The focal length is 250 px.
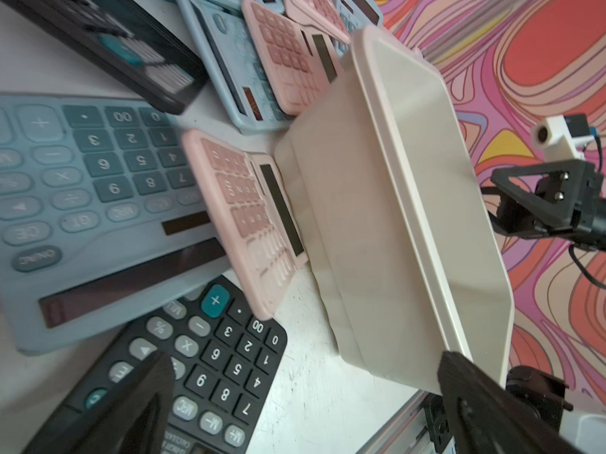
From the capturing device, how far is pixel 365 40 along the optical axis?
0.172 metres

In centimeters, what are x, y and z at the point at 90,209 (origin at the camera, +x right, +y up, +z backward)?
(-12.9, 1.0, -16.5)

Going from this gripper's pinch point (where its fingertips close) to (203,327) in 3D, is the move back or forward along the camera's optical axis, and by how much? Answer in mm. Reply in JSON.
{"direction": "forward", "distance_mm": 100}

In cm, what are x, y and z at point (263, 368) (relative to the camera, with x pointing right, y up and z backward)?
(-3.2, -11.1, -21.7)

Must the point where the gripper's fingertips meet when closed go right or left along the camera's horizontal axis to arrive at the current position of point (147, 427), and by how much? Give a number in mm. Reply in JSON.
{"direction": "left", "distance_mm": 56}

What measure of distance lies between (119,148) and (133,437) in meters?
0.169

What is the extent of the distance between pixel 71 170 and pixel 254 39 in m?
0.205

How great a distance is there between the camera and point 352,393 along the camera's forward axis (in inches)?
11.62

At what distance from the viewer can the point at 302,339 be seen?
0.878ft

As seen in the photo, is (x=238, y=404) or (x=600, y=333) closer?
(x=238, y=404)

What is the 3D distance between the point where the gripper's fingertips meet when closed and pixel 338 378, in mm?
223

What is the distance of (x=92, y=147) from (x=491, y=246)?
1.292 ft

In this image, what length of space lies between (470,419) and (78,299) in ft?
0.599

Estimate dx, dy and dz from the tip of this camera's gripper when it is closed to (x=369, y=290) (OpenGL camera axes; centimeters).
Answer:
(5.1, -0.2, -12.0)

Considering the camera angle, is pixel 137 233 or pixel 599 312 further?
pixel 599 312

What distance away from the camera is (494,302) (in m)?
0.294

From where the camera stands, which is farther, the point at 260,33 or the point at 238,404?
the point at 260,33

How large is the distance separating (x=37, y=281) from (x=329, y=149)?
19.5cm

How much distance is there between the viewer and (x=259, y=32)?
0.268 metres

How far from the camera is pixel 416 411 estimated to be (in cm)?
36.3

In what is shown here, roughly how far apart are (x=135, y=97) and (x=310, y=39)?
9.48 inches

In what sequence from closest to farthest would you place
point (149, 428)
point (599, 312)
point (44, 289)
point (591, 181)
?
point (149, 428)
point (44, 289)
point (591, 181)
point (599, 312)

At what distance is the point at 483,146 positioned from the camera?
25.19 inches

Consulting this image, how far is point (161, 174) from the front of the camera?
0.194 metres

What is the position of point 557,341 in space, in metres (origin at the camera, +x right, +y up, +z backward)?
(0.576, -0.243, -0.539)

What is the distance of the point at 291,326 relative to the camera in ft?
0.863

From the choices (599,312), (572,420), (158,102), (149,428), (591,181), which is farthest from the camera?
(599,312)
